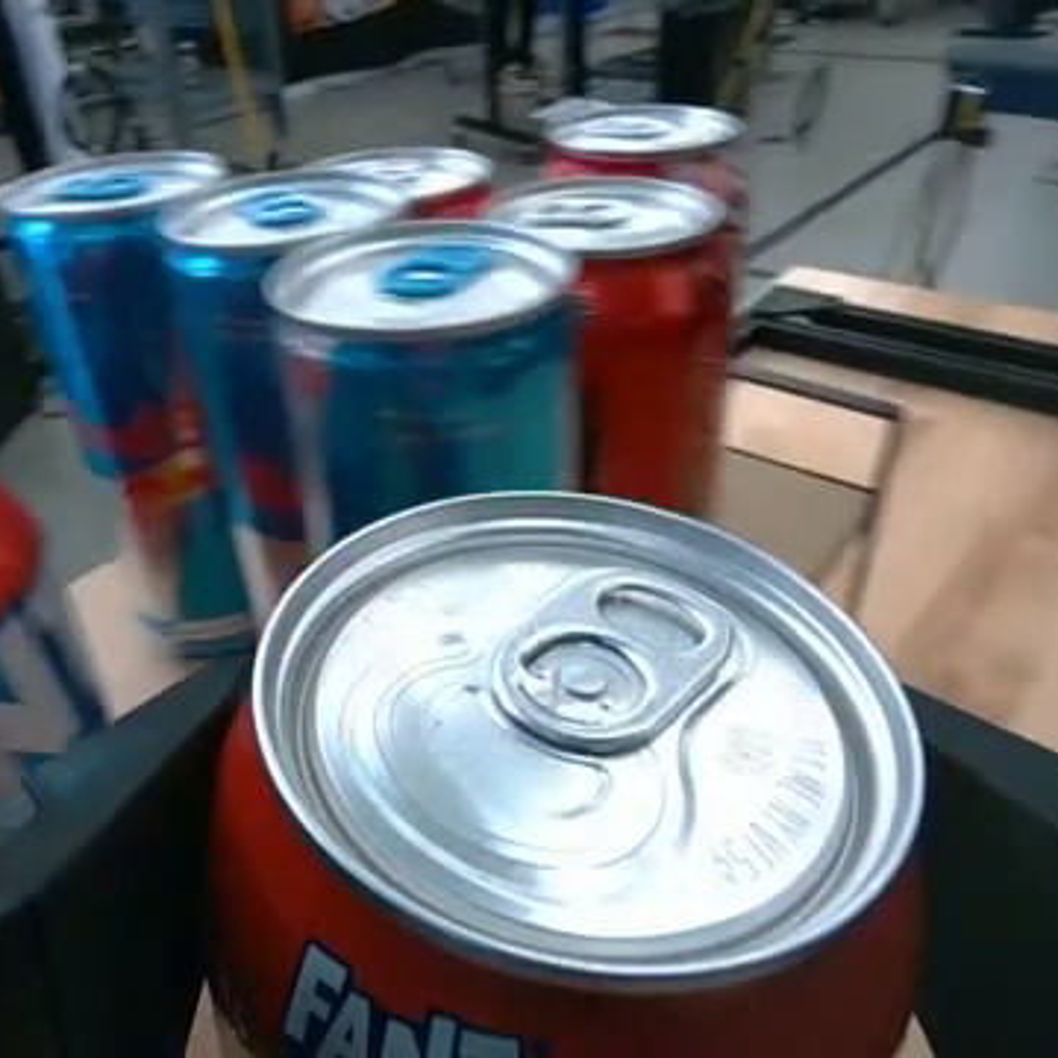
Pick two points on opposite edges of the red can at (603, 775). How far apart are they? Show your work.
Physical size ~ 5.8 cm
Endpoints: (221, 775), (924, 775)
Size in pixels = 924 - 221 = 703 px
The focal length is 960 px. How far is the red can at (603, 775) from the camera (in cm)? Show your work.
Distance from the camera = focal length * physical size / size in pixels = 960 * 5.8 / 703 = 7.9 cm
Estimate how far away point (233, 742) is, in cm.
8.5
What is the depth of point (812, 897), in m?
0.07
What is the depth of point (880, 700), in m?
0.08
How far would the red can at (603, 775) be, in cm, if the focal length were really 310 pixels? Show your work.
Distance from the camera = focal length * physical size / size in pixels = 310 * 5.8 / 703 = 2.6 cm
